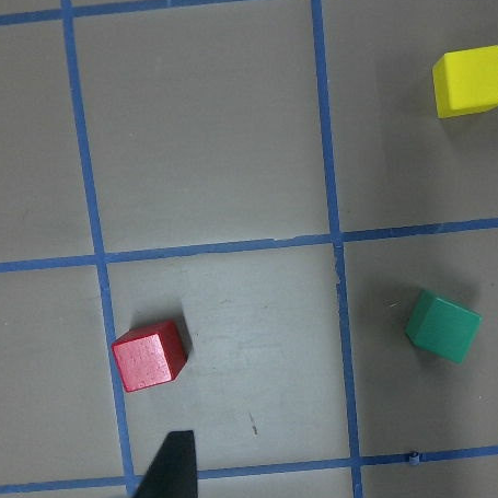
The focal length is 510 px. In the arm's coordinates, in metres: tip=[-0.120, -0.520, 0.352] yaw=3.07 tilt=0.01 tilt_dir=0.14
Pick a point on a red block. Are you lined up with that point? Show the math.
Red block: pixel (149, 354)
Spot straight below the gripper: (323, 275)
Error right in the picture ≈ -0.166 m
Error up in the picture ≈ -0.067 m
Picture right, in the arm's axes = (cos(yaw), sin(yaw)) = (cos(3.07), sin(3.07)) = (-0.997, 0.072)
Picture up, in the arm's axes = (-sin(yaw), cos(yaw)) = (-0.072, -0.997)
Move = error right × picture right + error up × picture up = -0.166 × (-0.997, 0.072) + (-0.067) × (-0.072, -0.997) = (0.170, 0.055) m
Goal = tip + move = (-0.120, -0.520) + (0.170, 0.055) = (0.050, -0.465) m
Length of the move = √(0.170² + 0.055²) = 0.179 m
Lined up (within 0.02 m)? 0.179 ≥ 0.02, so no
